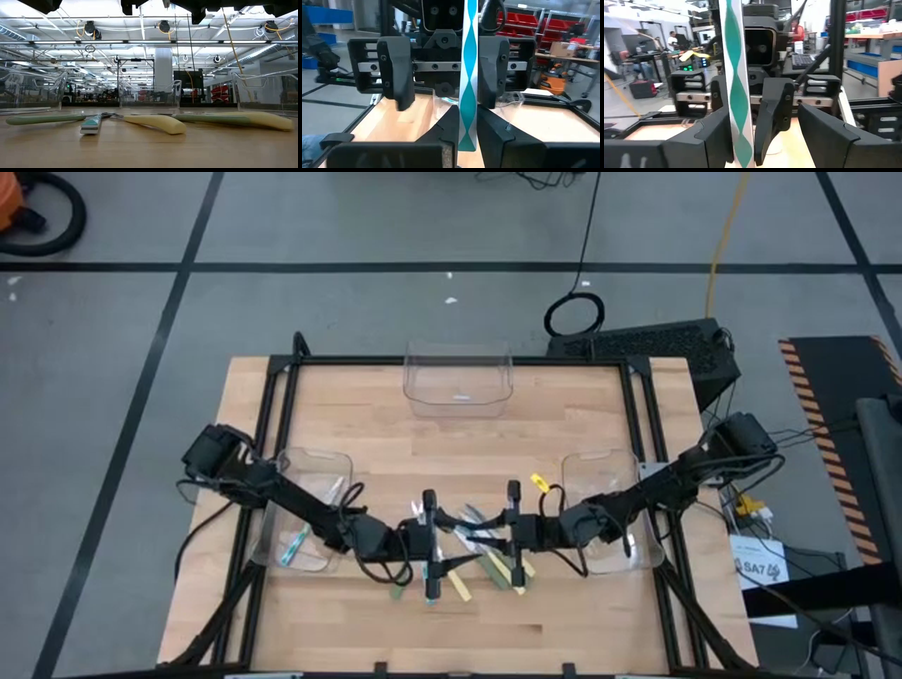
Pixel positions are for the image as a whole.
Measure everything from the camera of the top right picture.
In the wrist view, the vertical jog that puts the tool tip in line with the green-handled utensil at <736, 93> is 25 millimetres up.
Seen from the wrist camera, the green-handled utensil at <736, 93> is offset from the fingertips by 19 millimetres to the left.
